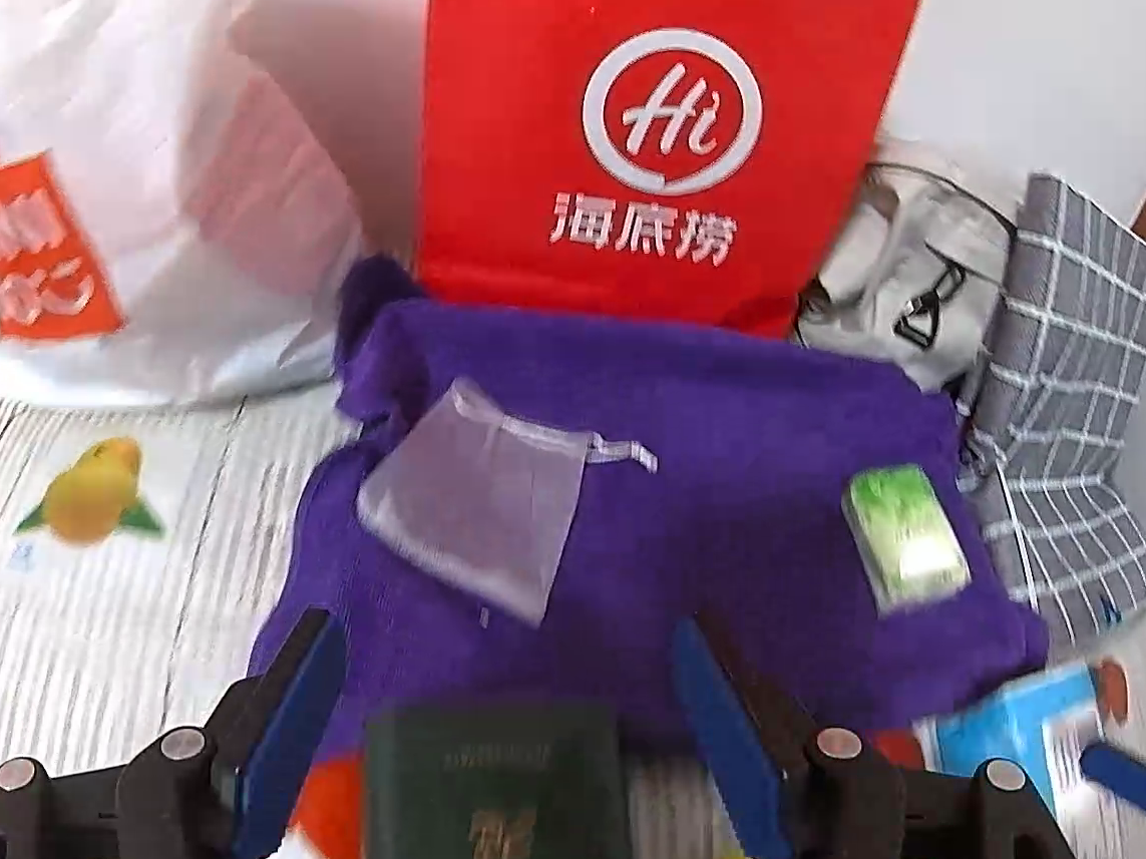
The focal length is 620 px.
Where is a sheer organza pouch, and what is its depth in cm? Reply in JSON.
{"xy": [471, 509], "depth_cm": 27.7}
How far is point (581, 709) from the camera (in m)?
0.178
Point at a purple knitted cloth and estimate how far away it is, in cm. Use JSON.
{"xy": [722, 529], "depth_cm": 29.4}
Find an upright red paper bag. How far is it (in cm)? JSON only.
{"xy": [662, 98], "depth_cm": 23.6}
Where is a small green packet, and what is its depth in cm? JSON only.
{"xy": [907, 534], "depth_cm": 27.3}
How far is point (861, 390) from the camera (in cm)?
34.8
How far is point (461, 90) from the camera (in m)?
0.237
